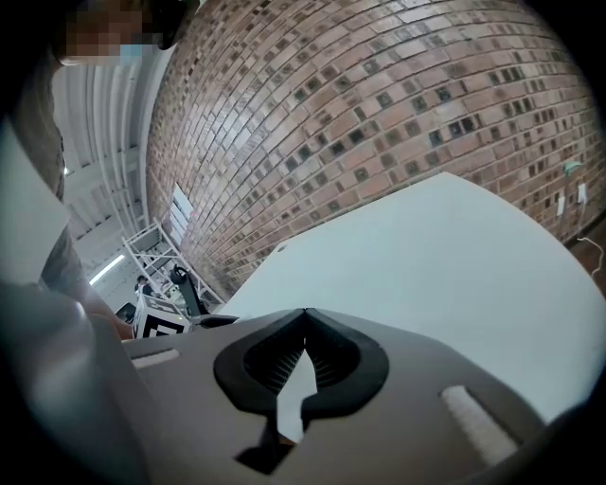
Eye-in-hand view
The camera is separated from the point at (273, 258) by 634 mm.
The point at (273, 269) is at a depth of 526 mm.
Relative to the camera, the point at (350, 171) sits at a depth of 472 mm.
